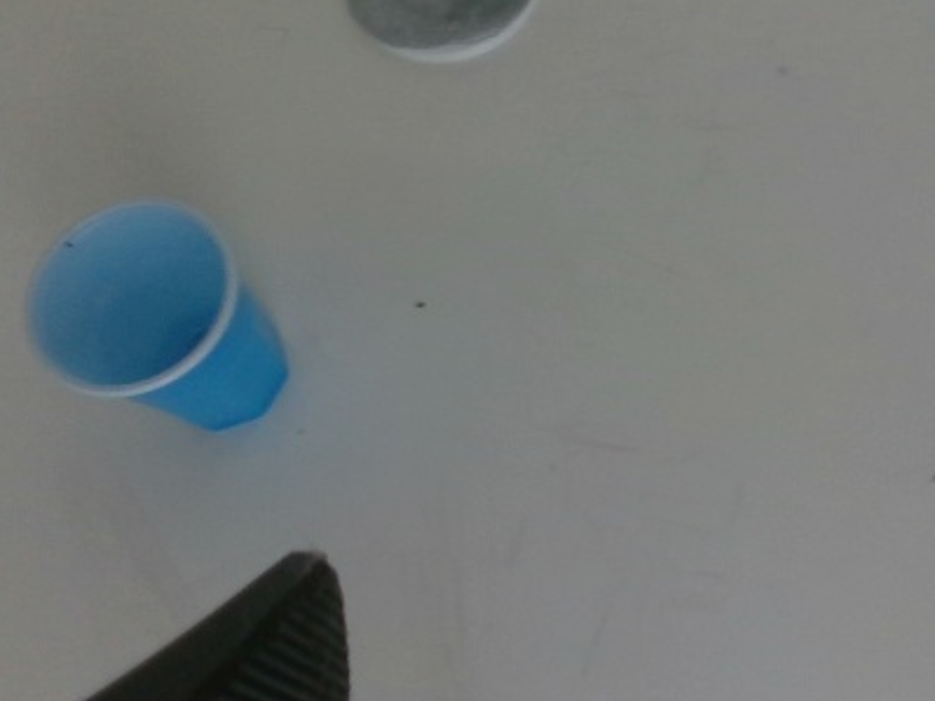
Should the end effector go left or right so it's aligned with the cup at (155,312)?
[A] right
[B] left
[B]
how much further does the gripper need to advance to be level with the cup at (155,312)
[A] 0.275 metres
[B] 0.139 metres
[A]
